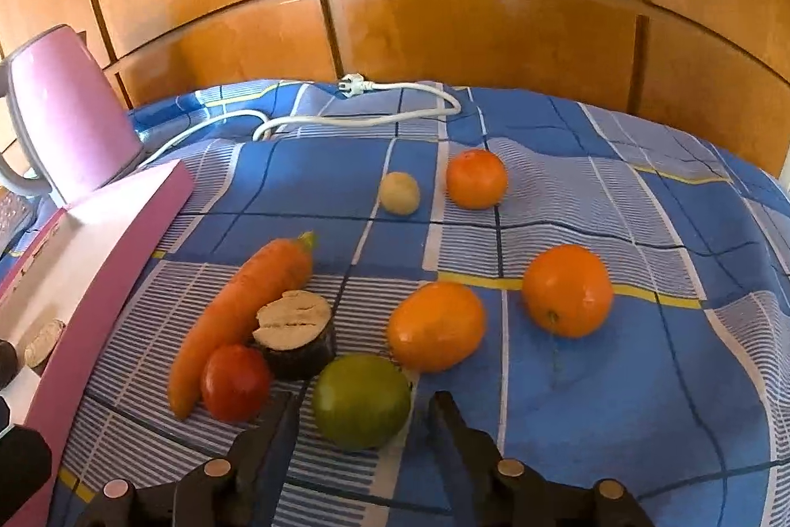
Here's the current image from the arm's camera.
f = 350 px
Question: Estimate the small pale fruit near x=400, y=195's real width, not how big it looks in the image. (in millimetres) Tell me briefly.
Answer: The small pale fruit near x=400, y=195: about 25 mm.

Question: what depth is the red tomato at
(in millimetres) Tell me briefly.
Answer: Maybe 123 mm.

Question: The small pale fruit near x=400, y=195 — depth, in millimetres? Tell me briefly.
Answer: Close to 203 mm.

